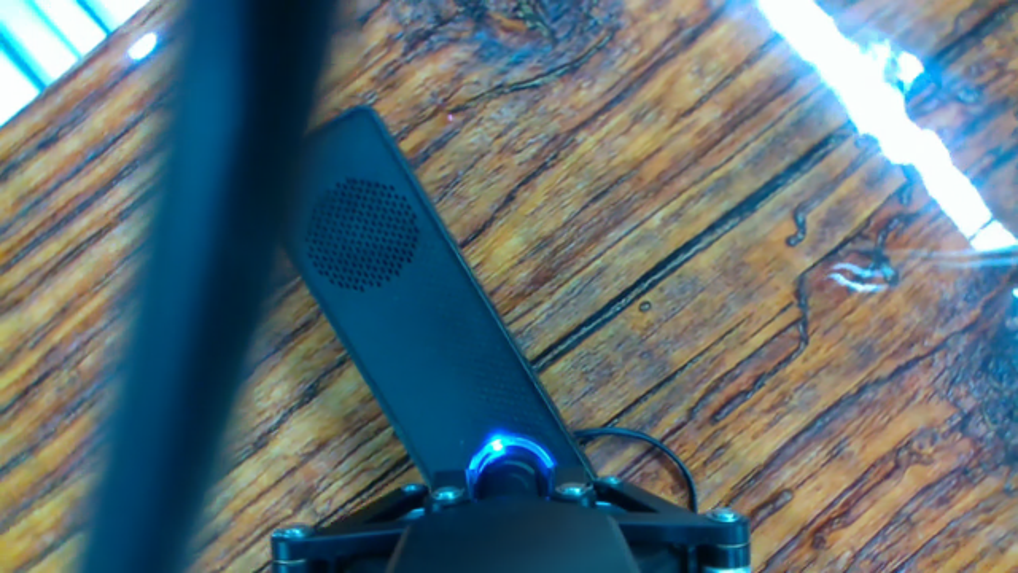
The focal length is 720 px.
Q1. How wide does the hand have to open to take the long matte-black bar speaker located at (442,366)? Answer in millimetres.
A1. 58 mm

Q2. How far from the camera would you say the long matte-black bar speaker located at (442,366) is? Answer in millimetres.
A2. 286 mm

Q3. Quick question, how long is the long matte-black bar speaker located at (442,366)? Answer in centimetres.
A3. 13.8 cm

